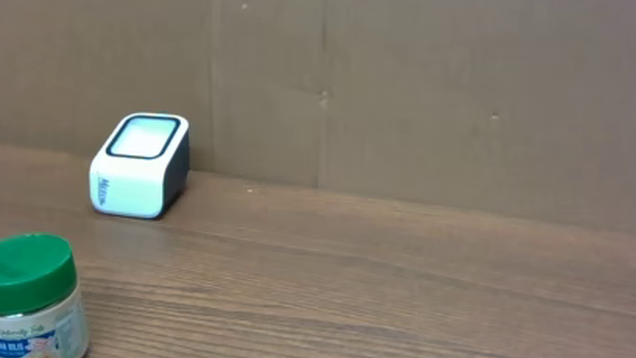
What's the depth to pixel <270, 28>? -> 60.8 centimeters from the camera.
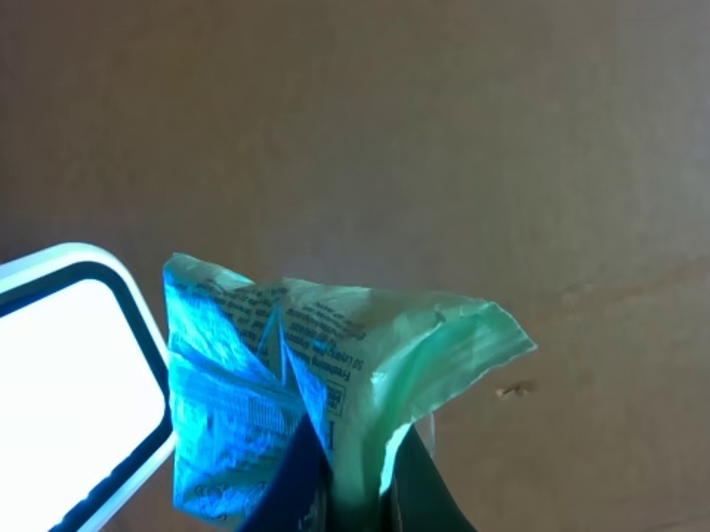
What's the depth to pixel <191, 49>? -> 24.1 centimeters from the camera.
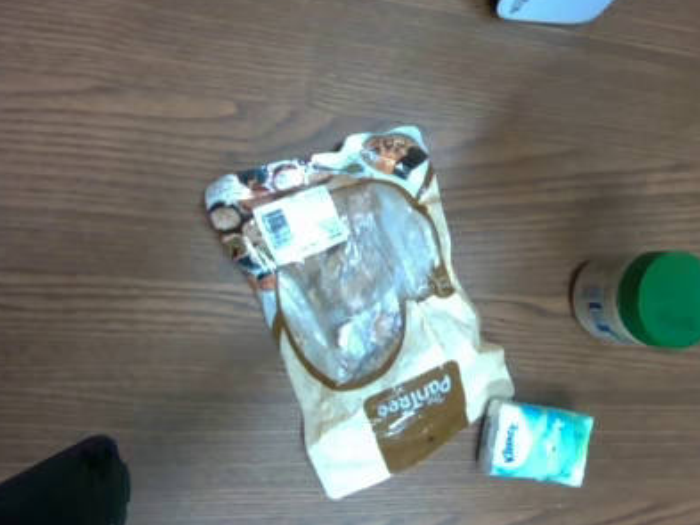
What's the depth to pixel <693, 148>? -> 46.1 centimeters from the camera.
